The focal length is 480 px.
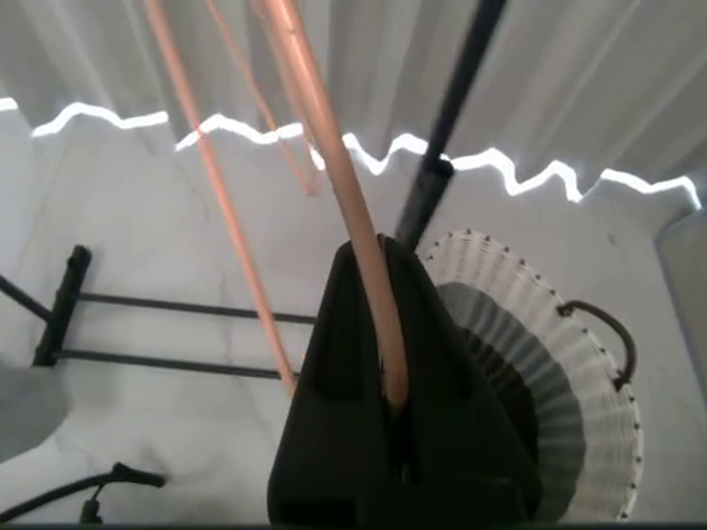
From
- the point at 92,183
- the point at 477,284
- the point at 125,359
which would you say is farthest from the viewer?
the point at 92,183

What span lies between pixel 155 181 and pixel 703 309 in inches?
59.86

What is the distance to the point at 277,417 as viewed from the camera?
1.09m

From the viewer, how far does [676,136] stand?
1.29 meters

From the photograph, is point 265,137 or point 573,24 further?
point 265,137

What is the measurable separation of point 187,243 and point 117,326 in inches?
10.77

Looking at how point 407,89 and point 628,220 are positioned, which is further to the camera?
point 628,220

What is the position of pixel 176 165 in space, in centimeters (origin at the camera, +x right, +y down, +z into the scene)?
(-51.1, -28.5, 134.5)

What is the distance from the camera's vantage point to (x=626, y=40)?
3.412 feet

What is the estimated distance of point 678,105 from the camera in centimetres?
119.5

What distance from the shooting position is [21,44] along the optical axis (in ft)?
3.75

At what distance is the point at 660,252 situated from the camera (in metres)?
1.42

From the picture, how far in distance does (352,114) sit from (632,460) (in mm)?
998

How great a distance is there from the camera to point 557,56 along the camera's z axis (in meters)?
1.11

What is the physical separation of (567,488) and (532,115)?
36.30 inches

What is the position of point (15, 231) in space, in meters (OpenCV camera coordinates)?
(-0.895, -0.087, 1.207)

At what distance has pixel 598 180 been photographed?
147.3cm

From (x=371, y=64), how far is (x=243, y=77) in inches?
13.08

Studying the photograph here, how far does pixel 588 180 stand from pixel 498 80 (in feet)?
1.63

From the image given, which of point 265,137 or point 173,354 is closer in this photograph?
point 173,354

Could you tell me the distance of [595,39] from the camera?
104.5 cm

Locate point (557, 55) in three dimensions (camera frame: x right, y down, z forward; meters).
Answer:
(0.470, -0.483, 1.104)

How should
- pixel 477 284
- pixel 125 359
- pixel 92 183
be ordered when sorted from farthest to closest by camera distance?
pixel 92 183, pixel 125 359, pixel 477 284
